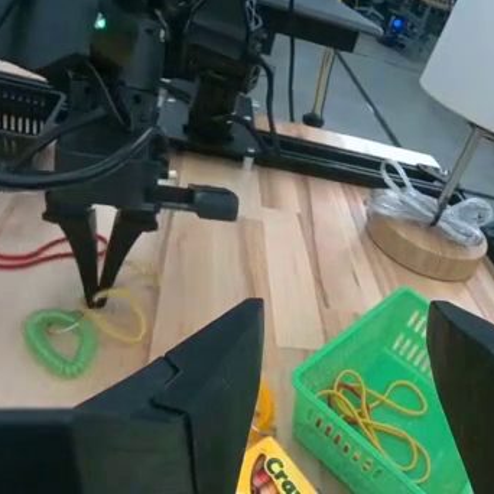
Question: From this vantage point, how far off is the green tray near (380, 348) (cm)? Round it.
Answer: ~38 cm.

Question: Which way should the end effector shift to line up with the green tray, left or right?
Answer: Right.

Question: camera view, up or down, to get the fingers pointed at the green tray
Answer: Down.

